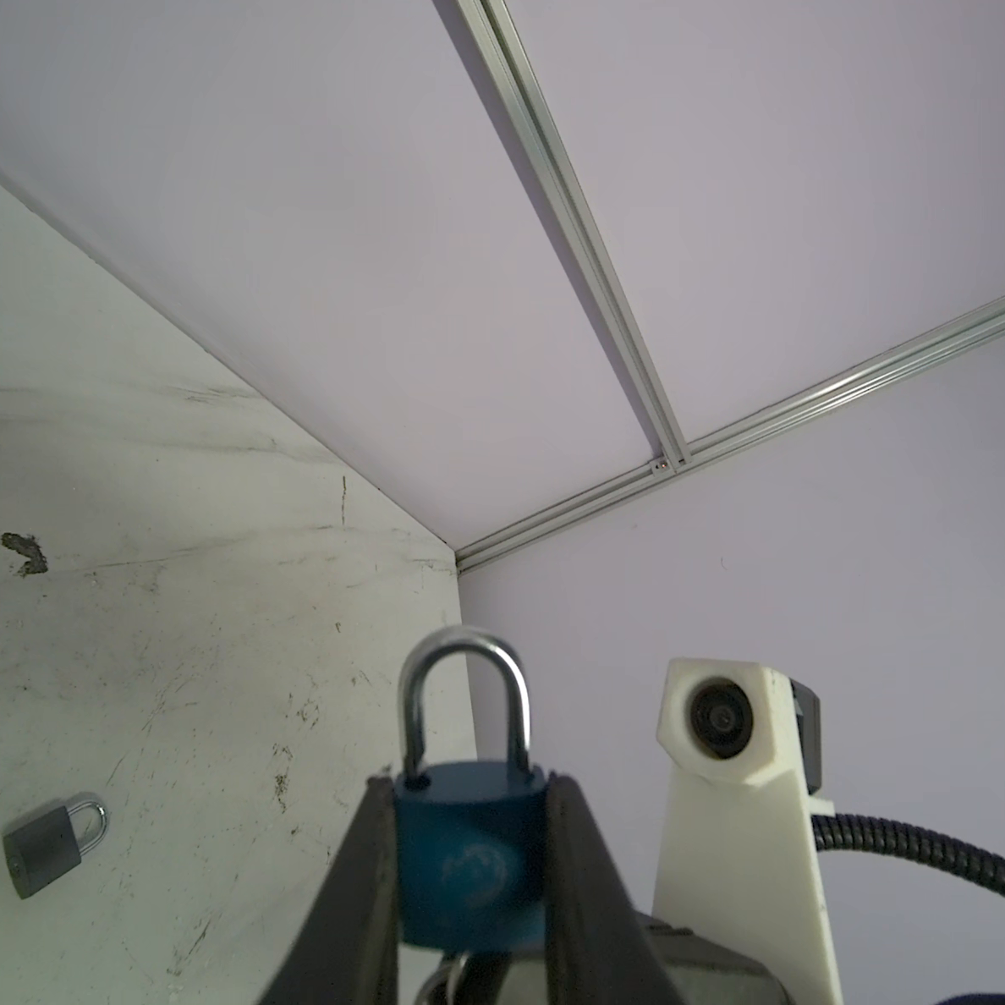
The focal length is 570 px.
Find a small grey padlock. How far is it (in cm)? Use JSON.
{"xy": [51, 842], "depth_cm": 31.4}
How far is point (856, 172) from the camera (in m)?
0.565
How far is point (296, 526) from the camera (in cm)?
61.8
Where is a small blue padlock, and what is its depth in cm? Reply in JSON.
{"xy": [461, 868], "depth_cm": 8.7}
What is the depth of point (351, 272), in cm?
58.4
